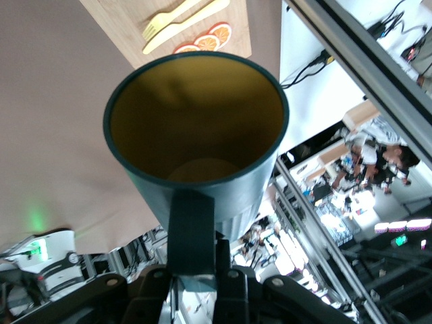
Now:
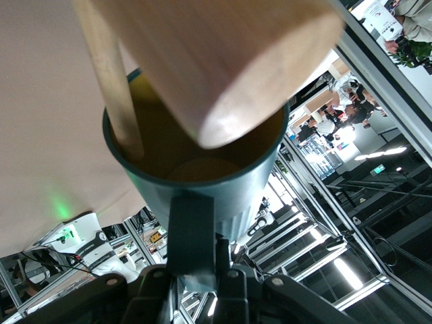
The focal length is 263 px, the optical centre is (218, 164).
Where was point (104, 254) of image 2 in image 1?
[69, 279]
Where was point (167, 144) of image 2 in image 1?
moved
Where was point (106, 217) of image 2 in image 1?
[87, 241]
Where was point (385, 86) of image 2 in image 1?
[383, 84]
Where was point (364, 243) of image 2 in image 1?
[378, 317]
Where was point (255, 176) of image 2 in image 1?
moved
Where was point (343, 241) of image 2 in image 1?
[352, 310]
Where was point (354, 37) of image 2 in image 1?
[347, 32]
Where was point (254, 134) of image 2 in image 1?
moved
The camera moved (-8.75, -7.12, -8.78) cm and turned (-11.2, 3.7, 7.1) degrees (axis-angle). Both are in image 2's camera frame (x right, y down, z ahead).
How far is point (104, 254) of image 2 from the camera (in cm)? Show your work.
Same point in image 1: (69, 279)
Lens distortion: small
Without the rotation = (69, 279) rotated by (11.2, -3.7, -7.1) degrees = (69, 242)
Parallax in x = 69 - 104 = -35 px
Pixels from centre = 69 - 218 = -149 px
Depth = (focal length * move right - pixels from centre * move ahead) / parallax = (263 * (-8.75) - (-149) * (-8.78)) / (-35) = (-2301.25 - 1308.22) / (-35) = -3609.47 / (-35) = 103.1 cm
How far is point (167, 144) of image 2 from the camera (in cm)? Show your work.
Same point in image 1: it moved, so can't triangulate
Depth by eye ≈ 17.2 cm
